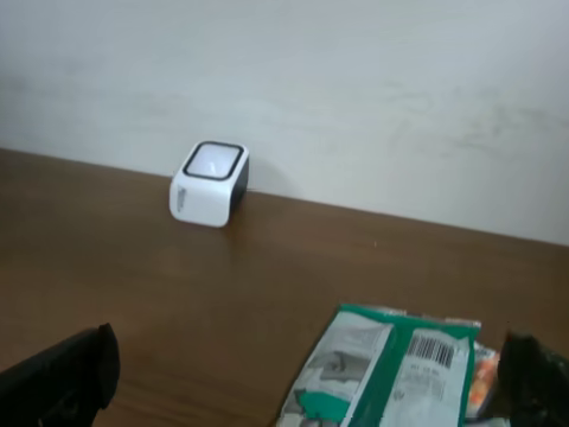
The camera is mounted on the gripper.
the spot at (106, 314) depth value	394mm
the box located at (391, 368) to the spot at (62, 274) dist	370mm
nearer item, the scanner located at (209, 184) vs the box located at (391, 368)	The box
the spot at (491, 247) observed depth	563mm
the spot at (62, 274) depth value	445mm
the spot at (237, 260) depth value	493mm
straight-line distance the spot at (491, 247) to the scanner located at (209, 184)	425mm
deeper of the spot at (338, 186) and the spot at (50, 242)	The spot at (338, 186)
